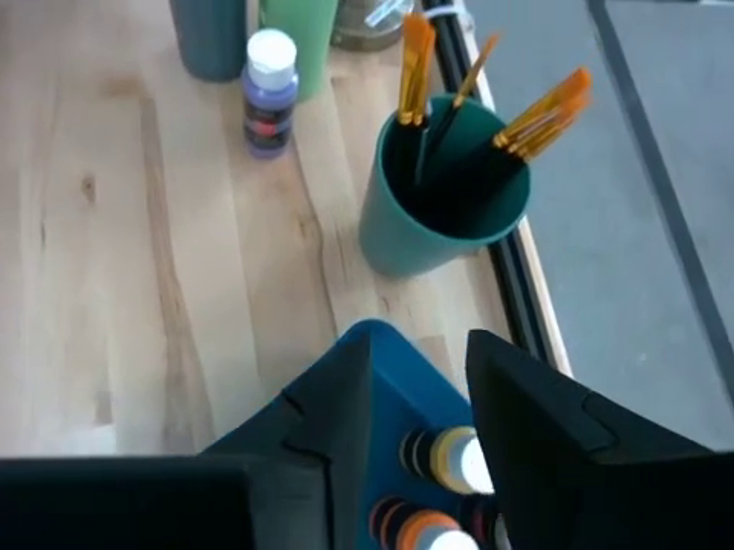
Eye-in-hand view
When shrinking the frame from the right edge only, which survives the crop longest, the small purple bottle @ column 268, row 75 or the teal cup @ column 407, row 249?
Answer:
The small purple bottle.
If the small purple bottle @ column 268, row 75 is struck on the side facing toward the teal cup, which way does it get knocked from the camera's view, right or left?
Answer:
Left.
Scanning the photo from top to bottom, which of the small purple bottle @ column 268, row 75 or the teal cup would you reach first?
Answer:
The small purple bottle.
